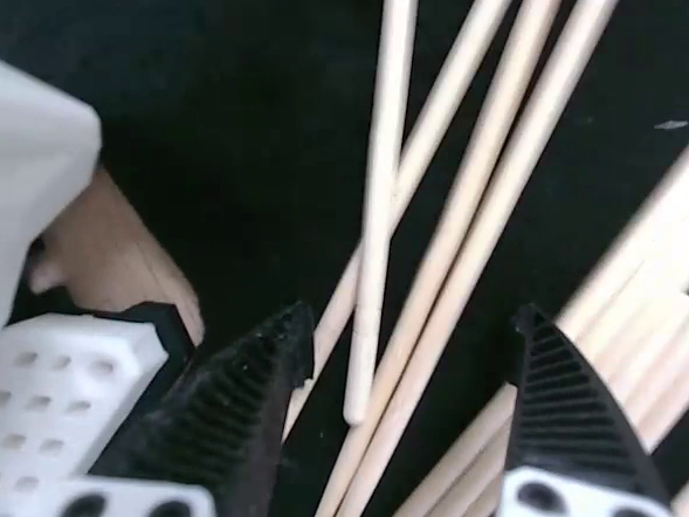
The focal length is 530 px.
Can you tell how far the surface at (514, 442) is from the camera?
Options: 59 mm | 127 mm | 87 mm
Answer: 87 mm
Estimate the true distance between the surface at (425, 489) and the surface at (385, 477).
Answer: 10 mm
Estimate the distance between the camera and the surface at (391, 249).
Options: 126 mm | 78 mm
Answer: 126 mm
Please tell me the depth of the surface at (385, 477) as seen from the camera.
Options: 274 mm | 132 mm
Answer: 132 mm
